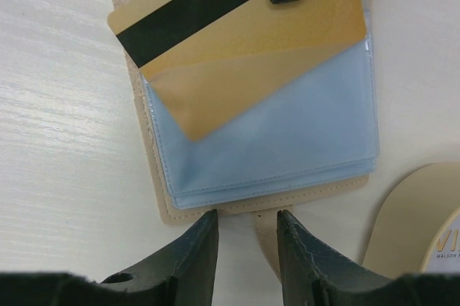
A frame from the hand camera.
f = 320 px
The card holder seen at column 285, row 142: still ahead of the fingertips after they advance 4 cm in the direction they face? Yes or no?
No.

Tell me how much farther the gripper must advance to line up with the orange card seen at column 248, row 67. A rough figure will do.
0.03 m.

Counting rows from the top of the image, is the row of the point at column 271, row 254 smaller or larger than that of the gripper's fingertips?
Larger.

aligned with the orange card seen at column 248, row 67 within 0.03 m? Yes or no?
No.

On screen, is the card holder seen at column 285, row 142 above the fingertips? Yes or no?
Yes.

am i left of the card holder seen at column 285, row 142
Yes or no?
Yes.

